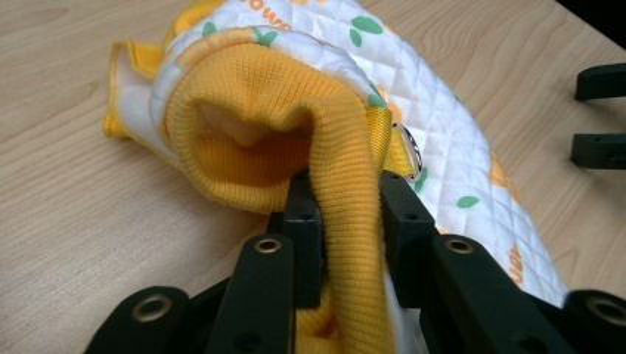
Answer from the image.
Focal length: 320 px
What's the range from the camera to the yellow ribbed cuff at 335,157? The depth is 0.084 m.
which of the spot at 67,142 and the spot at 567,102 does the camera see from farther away Farther: the spot at 567,102
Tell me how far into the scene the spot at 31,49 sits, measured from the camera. I'd estimate 0.163 m.
